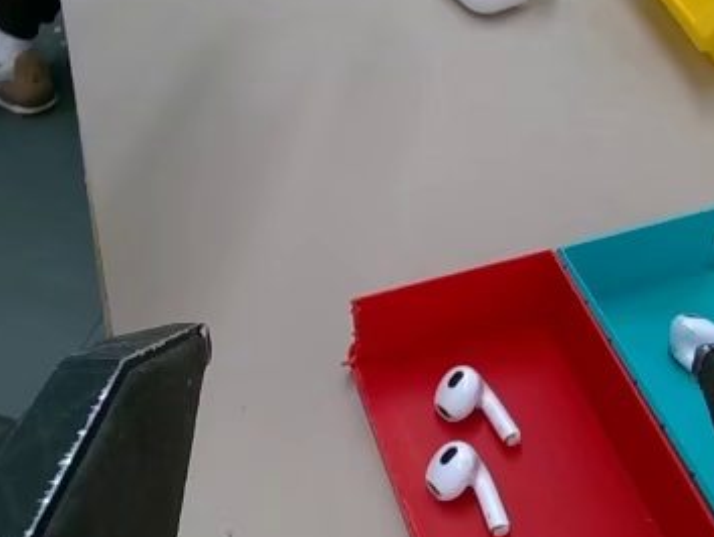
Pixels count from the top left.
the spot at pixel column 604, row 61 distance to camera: 39.2 centimeters
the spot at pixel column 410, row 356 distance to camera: 27.7 centimeters
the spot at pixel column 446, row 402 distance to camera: 25.6 centimeters
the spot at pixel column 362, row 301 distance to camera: 25.4 centimeters
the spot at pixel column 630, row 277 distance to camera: 28.8 centimeters
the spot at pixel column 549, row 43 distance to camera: 40.3 centimeters
